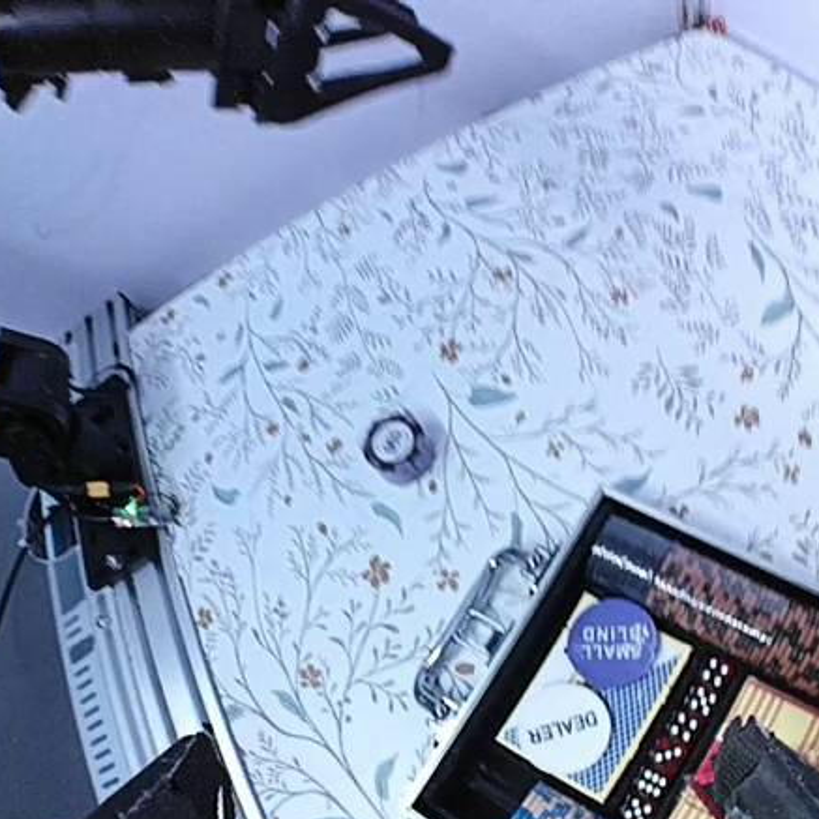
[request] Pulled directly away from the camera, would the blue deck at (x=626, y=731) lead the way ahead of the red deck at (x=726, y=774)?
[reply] yes
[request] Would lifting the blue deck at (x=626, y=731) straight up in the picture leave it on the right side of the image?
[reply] yes
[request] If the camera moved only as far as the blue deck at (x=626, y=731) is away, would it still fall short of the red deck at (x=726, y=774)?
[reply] no
